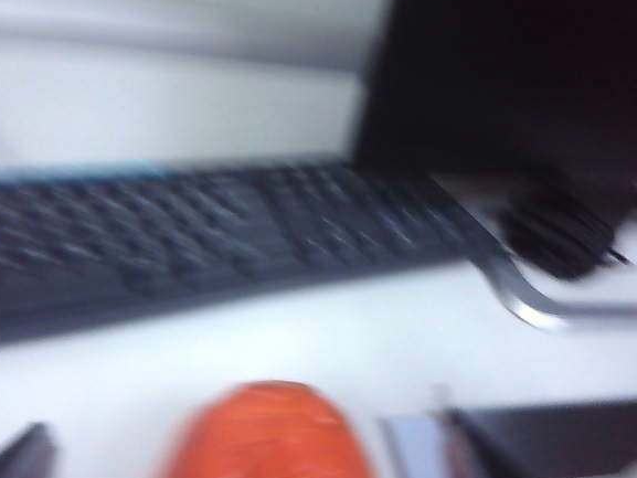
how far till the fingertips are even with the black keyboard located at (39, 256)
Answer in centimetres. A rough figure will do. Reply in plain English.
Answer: The forward distance from the fingertips along the approach axis to the black keyboard located at (39, 256) is 16 centimetres.
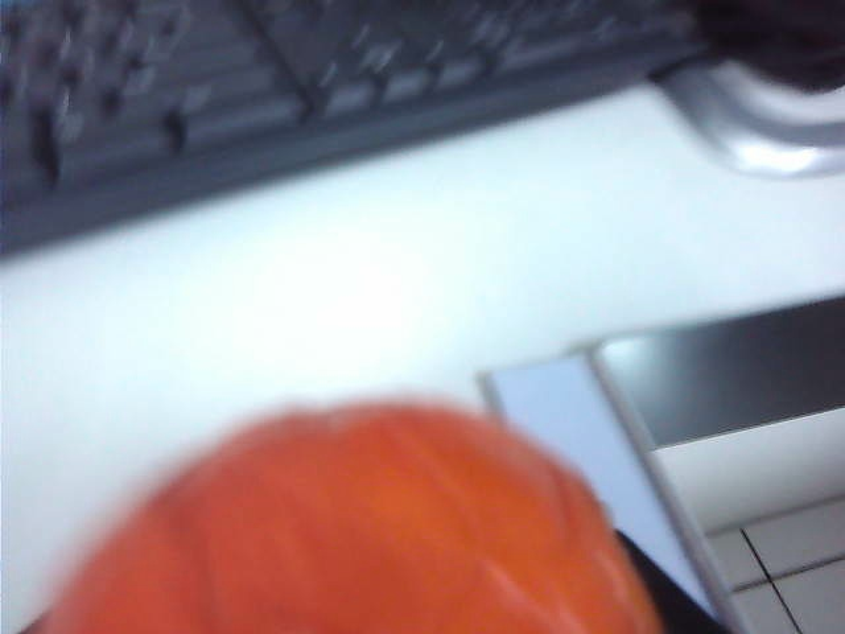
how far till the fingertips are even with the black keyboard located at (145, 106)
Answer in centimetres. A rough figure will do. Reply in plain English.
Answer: The forward distance from the fingertips along the approach axis to the black keyboard located at (145, 106) is 12 centimetres.
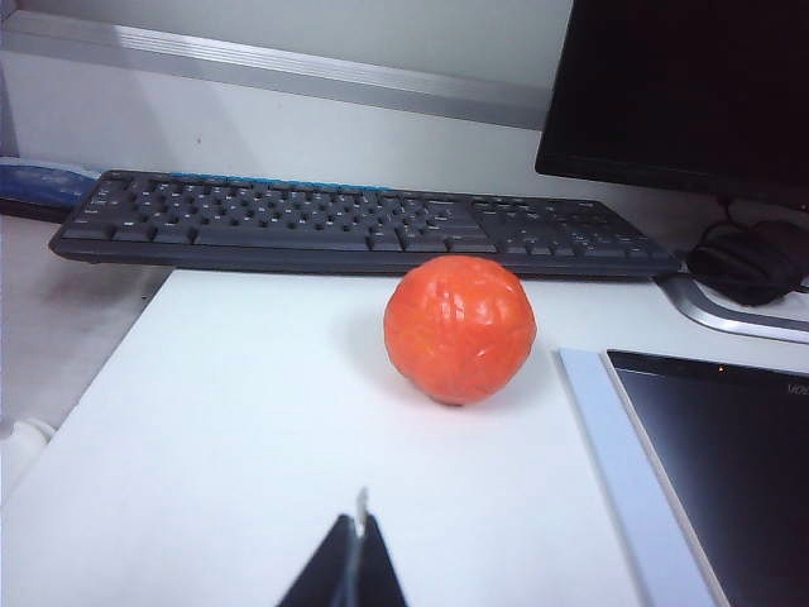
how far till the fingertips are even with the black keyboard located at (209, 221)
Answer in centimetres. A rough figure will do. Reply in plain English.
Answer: The forward distance from the fingertips along the approach axis to the black keyboard located at (209, 221) is 30 centimetres.
